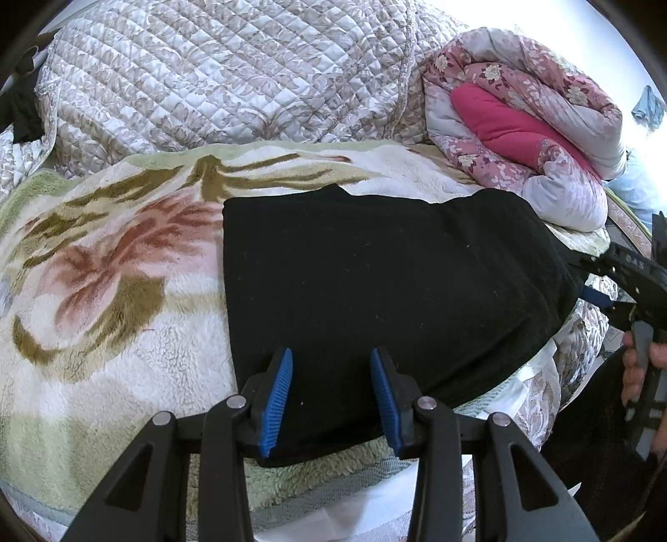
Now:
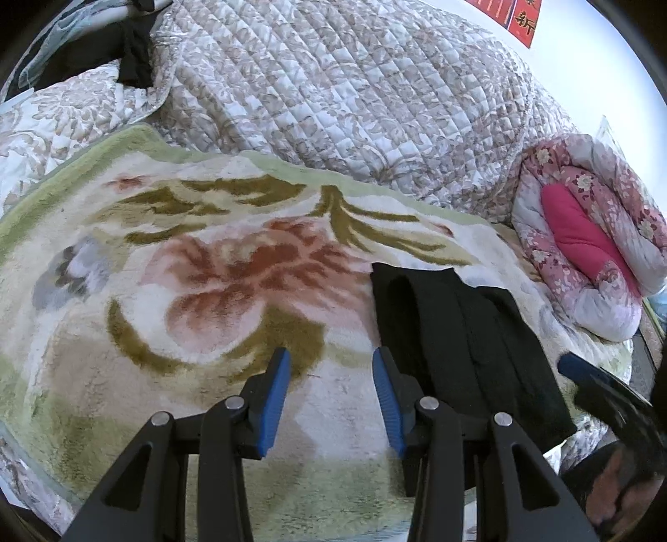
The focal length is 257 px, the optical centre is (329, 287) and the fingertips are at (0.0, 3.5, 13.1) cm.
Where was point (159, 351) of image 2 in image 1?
[46, 347]
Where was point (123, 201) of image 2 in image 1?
[23, 238]
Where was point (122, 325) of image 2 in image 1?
[22, 334]
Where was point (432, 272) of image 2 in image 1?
[303, 194]
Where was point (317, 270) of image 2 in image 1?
[171, 231]
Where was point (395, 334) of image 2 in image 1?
[243, 262]
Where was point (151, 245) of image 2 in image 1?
[41, 264]
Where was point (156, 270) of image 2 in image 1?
[46, 282]
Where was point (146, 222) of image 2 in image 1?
[39, 247]
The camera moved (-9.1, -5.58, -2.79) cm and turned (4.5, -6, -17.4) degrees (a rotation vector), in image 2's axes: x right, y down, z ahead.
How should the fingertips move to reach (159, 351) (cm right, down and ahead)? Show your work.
Same point in image 1: (46, 347)
Lens distortion: too large to triangulate
Depth ≈ 14.5 cm
Right of the camera ≈ -11.8 cm
Down from the camera ≈ 4.5 cm
Offset = (right, down, depth) − fingertips = (-11.8, 4.5, 14.5) − (0.0, 3.5, 13.1) = (-11.8, 1.0, 1.4) cm
Between the fingers? no
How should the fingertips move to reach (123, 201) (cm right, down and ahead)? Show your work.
Same point in image 1: (23, 238)
Lens distortion: too large to triangulate
Depth ≈ 19.1 cm
Right of the camera ≈ -21.3 cm
Down from the camera ≈ -8.9 cm
Offset = (right, down, depth) − fingertips = (-21.3, -8.9, 19.1) − (0.0, 3.5, 13.1) = (-21.3, -12.4, 6.0) cm
Between the fingers? no
